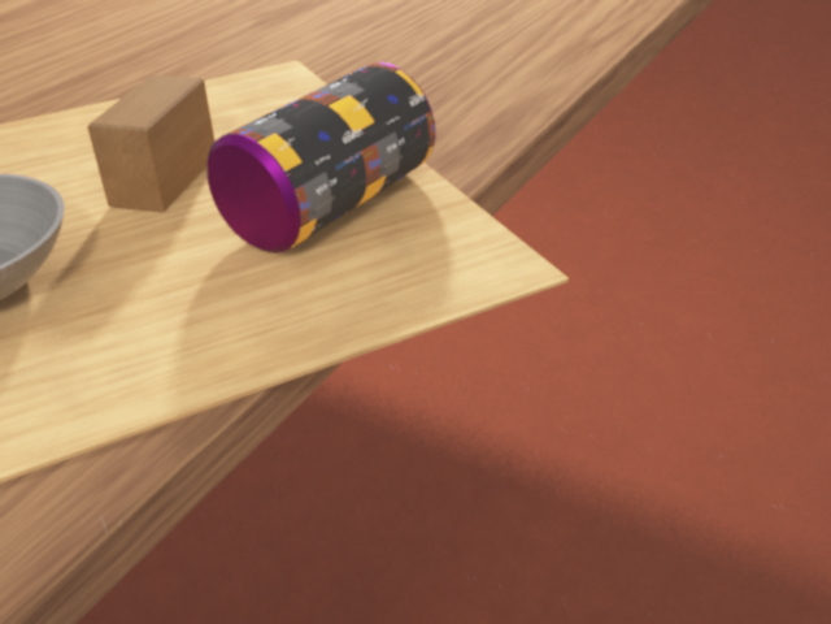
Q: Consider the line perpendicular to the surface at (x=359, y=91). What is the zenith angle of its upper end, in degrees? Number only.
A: 17
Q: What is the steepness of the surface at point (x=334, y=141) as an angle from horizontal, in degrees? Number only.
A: 49
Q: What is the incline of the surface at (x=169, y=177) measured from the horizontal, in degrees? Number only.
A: 90
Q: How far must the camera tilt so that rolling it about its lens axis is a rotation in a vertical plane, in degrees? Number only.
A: 36
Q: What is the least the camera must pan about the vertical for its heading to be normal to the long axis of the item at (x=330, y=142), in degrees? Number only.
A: 53
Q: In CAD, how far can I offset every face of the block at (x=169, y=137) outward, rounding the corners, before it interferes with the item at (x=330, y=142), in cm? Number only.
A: 4.1
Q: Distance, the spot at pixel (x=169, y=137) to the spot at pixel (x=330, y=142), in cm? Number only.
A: 11.0
